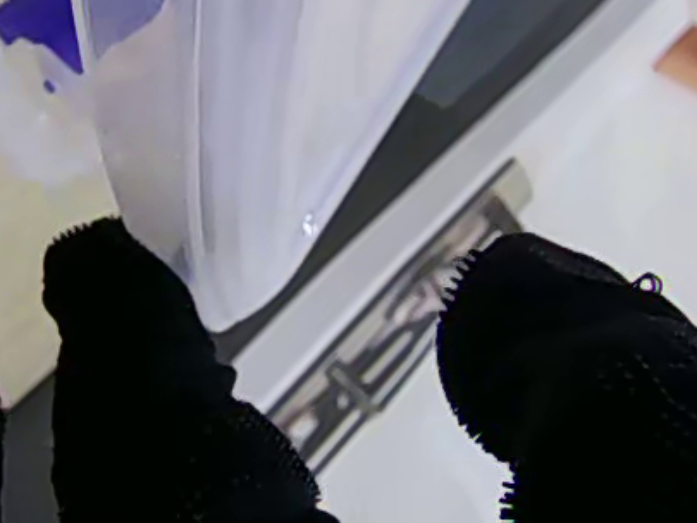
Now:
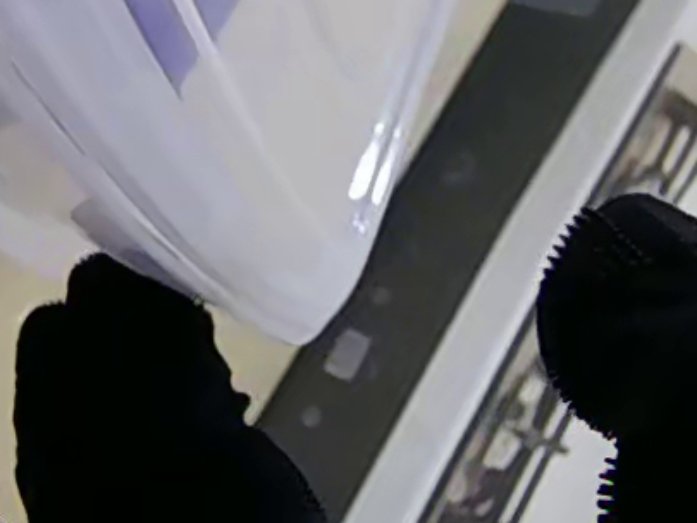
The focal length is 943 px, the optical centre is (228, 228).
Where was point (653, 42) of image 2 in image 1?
[491, 150]
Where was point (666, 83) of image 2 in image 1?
[493, 189]
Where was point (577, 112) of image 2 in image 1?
[411, 191]
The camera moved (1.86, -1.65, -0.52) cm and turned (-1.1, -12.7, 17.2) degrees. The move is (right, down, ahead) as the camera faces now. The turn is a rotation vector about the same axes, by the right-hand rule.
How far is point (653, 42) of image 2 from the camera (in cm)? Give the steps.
Same point in image 1: (491, 150)
Lens distortion: small
Corrected for the turn = (491, 150) rotated by (1.1, 12.7, -17.2) degrees = (690, 10)
Shift in x = 690 - 653 = 37 px
Pixels from centre = 690 - 228 = 462 px
Depth = (focal length * move right - pixels from centre * move ahead) / shift = (943 * 1.86 - 462 * (-0.52)) / 37 = (1753.98 - (-240.24)) / 37 = 1994.22 / 37 = 53.9 cm
